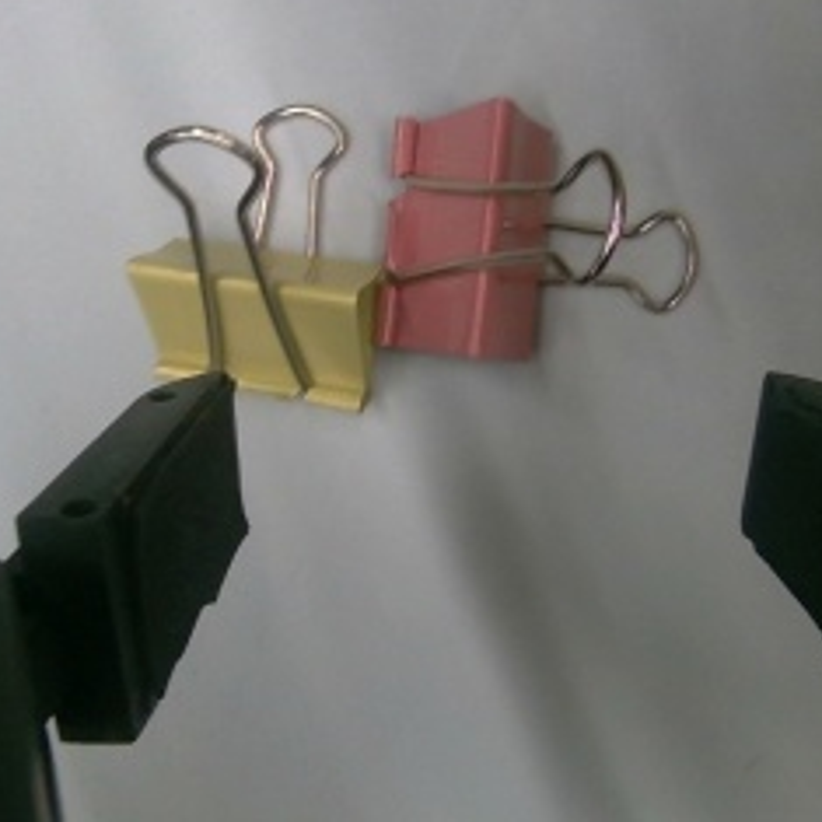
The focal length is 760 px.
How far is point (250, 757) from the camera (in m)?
0.16
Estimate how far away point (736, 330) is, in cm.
13.8
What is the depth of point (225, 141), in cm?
14.8
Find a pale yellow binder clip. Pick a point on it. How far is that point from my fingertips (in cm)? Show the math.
Where the fingertips would meet: pixel (492, 446), depth ≈ 11.2 cm
Pale yellow binder clip: pixel (271, 327), depth ≈ 13.2 cm
Forward = object depth - fingertip depth = 13.2 - 11.2 = 2.0 cm
Right of the fingertips ≈ -3.7 cm
Down from the fingertips ≈ -2.0 cm
Straight-line distance = sqrt(forward^2 + right^2 + down^2) = sqrt(2.0^2 + (-3.7)^2 + (-2.0)^2) = 4.7 cm
